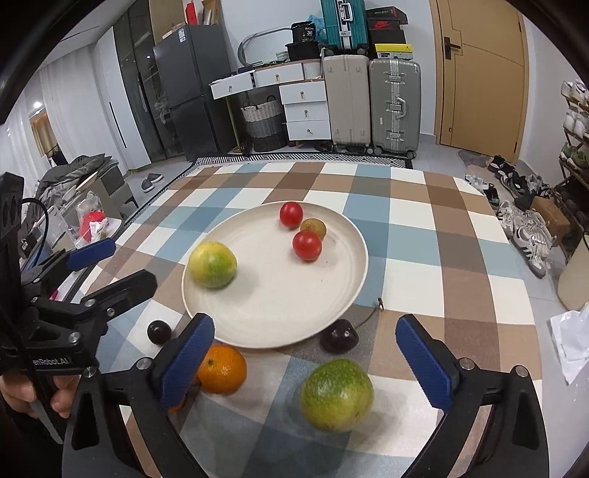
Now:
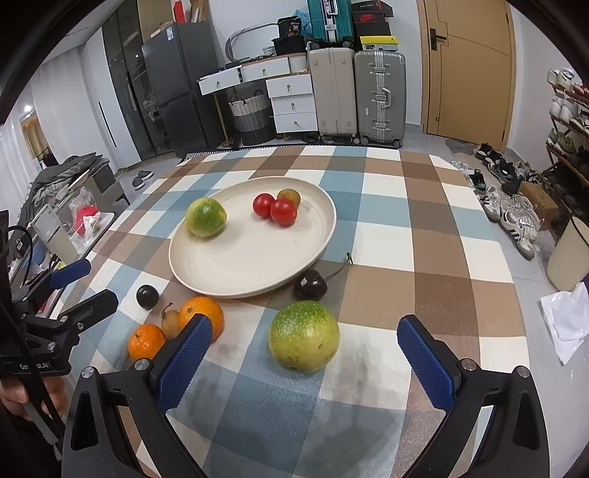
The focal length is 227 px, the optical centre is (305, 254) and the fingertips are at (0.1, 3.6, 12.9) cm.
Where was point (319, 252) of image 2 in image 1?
[352, 300]
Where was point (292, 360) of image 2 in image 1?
[328, 427]
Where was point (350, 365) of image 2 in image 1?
[380, 419]
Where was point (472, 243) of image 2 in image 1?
[499, 282]
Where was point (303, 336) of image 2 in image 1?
[340, 406]
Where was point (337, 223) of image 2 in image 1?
[369, 263]
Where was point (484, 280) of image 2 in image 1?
[509, 324]
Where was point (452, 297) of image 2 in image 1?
[479, 344]
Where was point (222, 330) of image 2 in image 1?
[245, 379]
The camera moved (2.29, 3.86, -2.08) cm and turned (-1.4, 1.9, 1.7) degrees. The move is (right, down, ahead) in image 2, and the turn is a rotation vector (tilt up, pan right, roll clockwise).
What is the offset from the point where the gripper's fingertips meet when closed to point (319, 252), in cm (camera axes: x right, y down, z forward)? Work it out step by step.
Match in image 1: (352, 300)
Lens distortion: small
Corrected for the turn = (352, 300) rotated by (1.4, -1.9, -1.7) degrees = (345, 293)
Shift in y = 293 - 252 = 41 px
Pixels from centre = 293 - 254 = 39 px
Depth = (focal length · move down - pixels from centre · move ahead) / shift = (227 · 3.86 - 39 · (-2.08)) / 41 = (876.22 - (-81.12)) / 41 = 957.34 / 41 = 23.3 cm
Right of the camera = (x - centre x) · depth / focal length = (319 - 305) · 23.3 / 227 = 1.4 cm
Down from the camera = (y - centre y) · depth / focal length = (252 - 254) · 23.3 / 227 = -0.2 cm
Offset = (right, down, depth) - fingertips = (1.4, -0.2, 23.3) - (0.1, 3.6, 12.9) = (1.3, -3.8, 10.4) cm
Between the fingers? no
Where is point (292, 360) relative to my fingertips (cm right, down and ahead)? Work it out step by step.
Match in image 1: (328, 427)
Lens distortion: too large to triangulate
Estimated depth ≈ 14.1 cm
Right of the camera ≈ -0.9 cm
Down from the camera ≈ 7.2 cm
Offset = (right, down, depth) - fingertips = (-0.9, 7.2, 14.1) - (0.1, 3.6, 12.9) = (-1.0, 3.6, 1.2) cm
Between the fingers? no
